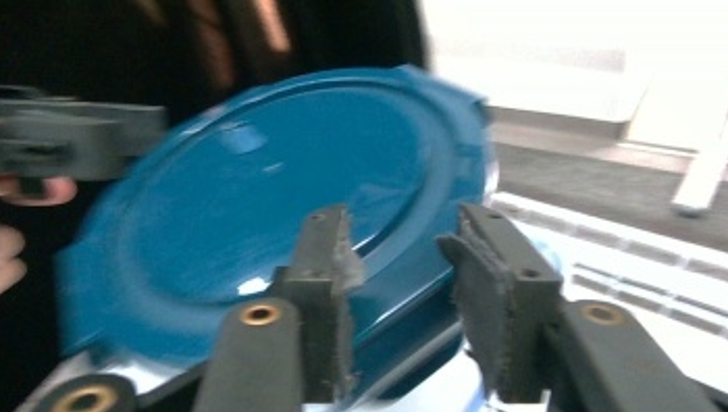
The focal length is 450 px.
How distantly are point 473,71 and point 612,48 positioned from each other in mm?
534

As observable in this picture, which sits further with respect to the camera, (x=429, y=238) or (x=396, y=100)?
(x=396, y=100)

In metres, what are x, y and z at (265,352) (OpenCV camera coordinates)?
(-0.013, 0.020, 0.061)

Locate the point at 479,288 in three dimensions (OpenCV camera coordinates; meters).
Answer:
(0.022, 0.015, 0.085)

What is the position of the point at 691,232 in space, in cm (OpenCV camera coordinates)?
(94.2, 7.5, 129.0)

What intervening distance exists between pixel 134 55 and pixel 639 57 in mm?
1519

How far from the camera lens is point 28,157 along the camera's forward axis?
7.04 inches

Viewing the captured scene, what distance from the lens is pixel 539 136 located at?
1.79m

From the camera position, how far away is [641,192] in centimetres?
144.8

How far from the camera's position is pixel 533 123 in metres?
1.83

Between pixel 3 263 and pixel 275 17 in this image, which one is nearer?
pixel 3 263

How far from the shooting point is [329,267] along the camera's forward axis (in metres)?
0.08

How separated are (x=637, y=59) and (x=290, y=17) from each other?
1.14 m

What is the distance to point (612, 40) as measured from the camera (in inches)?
59.15

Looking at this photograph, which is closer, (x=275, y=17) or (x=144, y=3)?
(x=144, y=3)

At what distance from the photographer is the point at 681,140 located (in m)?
1.56

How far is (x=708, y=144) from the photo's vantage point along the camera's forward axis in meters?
1.51

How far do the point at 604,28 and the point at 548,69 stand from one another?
0.24m

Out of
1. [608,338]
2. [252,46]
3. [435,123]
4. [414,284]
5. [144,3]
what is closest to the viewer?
[608,338]

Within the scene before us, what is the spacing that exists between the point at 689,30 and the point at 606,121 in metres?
0.39

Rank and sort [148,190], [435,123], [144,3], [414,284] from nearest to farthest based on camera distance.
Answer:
[414,284] → [435,123] → [148,190] → [144,3]

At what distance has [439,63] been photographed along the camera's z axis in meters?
1.97

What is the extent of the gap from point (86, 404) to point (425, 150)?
14.1 centimetres
